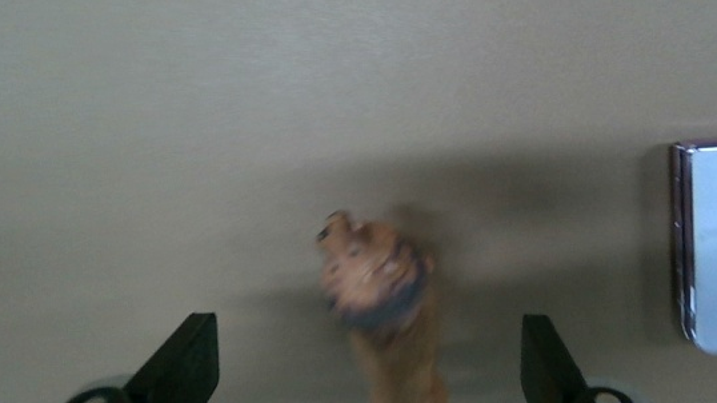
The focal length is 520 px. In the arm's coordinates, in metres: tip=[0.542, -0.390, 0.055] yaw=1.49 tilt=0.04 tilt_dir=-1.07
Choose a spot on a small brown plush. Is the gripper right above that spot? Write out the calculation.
Small brown plush: at (375, 279)
Where the gripper would land: (373, 316)
Error right in the picture ≈ 0.001 m
Error up in the picture ≈ 0.013 m
Picture right, in the arm's axes = (cos(yaw), sin(yaw)) = (cos(1.49), sin(1.49)) = (0.081, 0.997)
Picture up, in the arm's axes = (-sin(yaw), cos(yaw)) = (-0.997, 0.081)
Move = error right * picture right + error up * picture up = 0.001 * (0.081, 0.997) + 0.013 * (-0.997, 0.081) = (-0.013, 0.002) m
Goal = tip + move = (0.542, -0.390) + (-0.013, 0.002) = (0.529, -0.388) m
Length of the move = sqrt((-0.013)^2 + 0.002^2) = 0.013 m
Lined up (within 0.02 m)? 0.013 < 0.02, so yes
